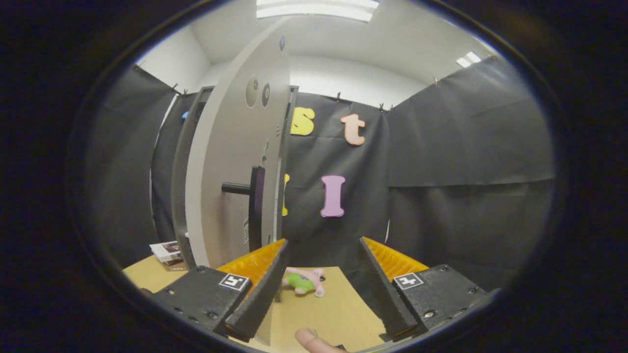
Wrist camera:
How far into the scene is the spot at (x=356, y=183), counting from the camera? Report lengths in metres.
1.034 metres
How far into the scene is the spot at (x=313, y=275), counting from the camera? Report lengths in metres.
0.614 metres
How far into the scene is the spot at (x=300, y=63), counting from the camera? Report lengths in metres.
1.148 metres
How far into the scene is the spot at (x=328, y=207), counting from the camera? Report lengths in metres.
1.002 metres
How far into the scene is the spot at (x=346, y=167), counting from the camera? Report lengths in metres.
1.022 metres
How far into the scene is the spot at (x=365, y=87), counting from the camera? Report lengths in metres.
1.181 metres
